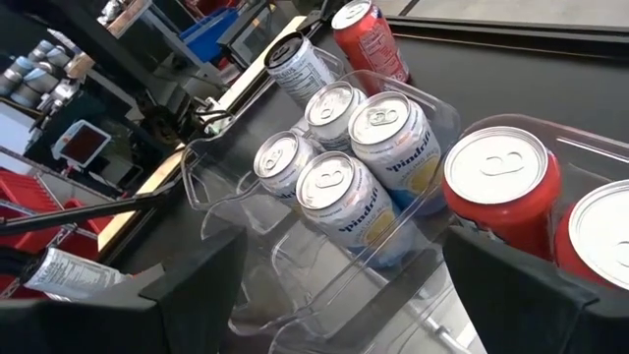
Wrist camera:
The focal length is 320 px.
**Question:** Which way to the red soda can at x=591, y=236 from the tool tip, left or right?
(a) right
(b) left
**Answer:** a

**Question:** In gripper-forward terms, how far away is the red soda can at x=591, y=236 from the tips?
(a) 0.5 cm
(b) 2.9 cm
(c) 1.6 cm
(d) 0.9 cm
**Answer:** b

